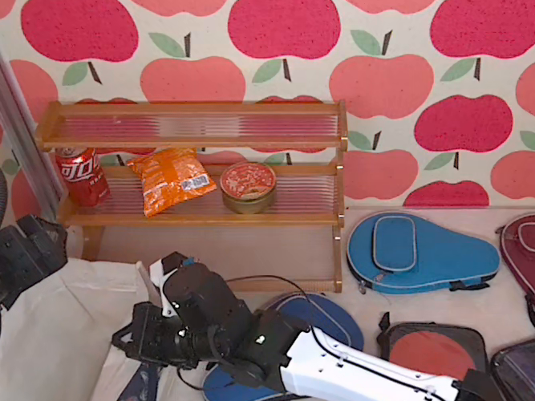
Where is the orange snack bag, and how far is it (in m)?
(170, 177), 1.006 m
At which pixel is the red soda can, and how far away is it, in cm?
(81, 171), 95.7 cm
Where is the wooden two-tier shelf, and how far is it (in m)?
(278, 164), 1.196 m
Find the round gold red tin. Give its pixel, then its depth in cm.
(246, 188), 100.3 cm
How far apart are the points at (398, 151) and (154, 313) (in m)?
0.65
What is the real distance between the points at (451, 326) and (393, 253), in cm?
17.5
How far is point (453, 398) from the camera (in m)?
0.56
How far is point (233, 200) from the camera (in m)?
0.99
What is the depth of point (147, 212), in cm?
100.1
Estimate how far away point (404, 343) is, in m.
1.00
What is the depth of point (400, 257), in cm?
109.9
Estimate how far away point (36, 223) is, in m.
0.63
